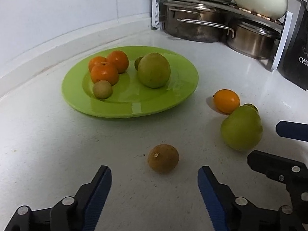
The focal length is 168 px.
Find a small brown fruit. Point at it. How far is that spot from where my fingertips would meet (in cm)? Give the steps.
Where the fingertips would meet: at (154, 168), depth ~ 13.1 cm
Small brown fruit: at (163, 158), depth ~ 14.5 cm
Ahead = object depth - fingertip depth = 14.5 - 13.1 = 1.4 cm
Right of the fingertips ~ 0.8 cm
Down from the fingertips ~ -0.5 cm
Straight-line distance = sqrt(ahead**2 + right**2 + down**2) = sqrt(1.4**2 + 0.8**2 + (-0.5)**2) = 1.7 cm
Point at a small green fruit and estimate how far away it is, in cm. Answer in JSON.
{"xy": [249, 108], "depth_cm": 15.7}
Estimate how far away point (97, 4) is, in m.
0.331
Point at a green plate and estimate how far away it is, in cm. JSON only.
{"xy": [129, 108], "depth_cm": 19.9}
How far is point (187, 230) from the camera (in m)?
0.120
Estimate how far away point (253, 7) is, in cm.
27.3
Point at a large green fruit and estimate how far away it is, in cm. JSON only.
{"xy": [154, 74], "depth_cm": 22.5}
